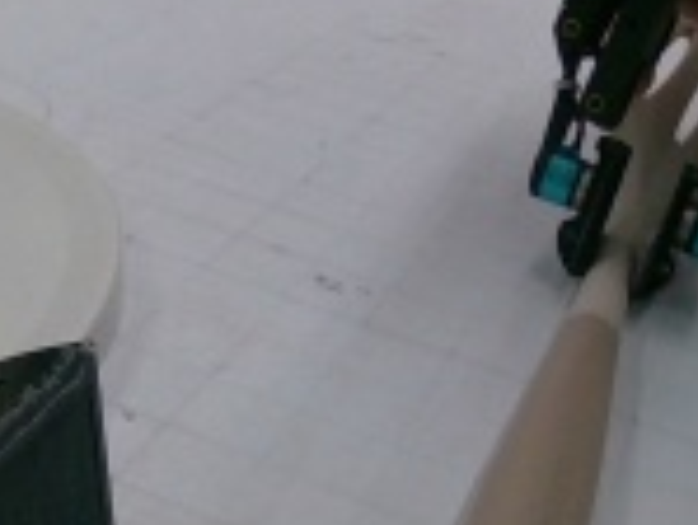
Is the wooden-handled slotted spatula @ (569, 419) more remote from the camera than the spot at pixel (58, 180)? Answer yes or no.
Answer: No
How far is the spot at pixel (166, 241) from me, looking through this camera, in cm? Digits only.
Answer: 28.4
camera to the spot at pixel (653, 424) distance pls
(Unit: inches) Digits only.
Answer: 9.6
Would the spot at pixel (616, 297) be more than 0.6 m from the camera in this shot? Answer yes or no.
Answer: No
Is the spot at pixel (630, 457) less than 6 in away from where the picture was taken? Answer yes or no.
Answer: No
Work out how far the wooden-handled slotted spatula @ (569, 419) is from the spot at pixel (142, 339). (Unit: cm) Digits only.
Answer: 10.2
